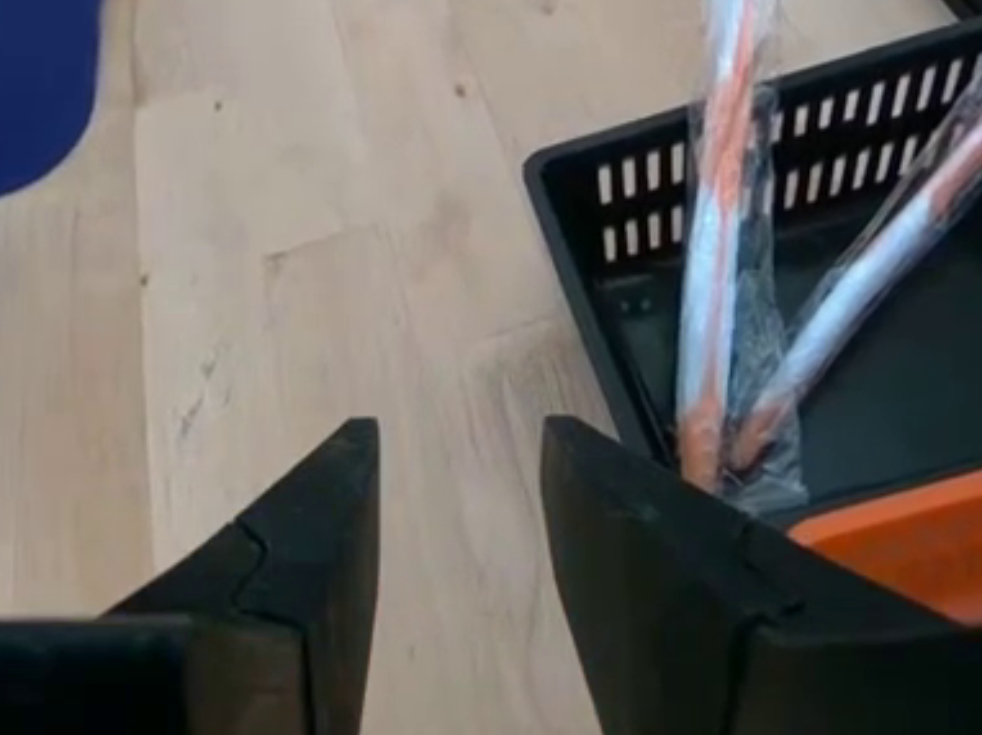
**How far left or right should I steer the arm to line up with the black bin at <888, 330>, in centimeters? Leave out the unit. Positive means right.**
13.3

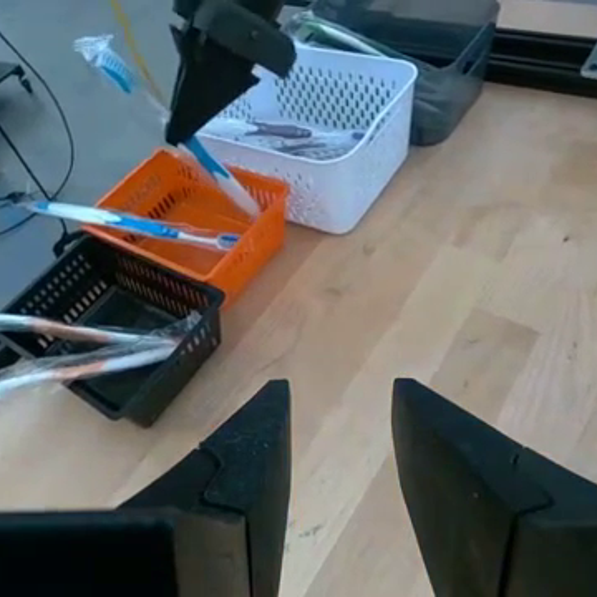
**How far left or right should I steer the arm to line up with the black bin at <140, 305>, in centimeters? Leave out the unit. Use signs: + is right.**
-13.6

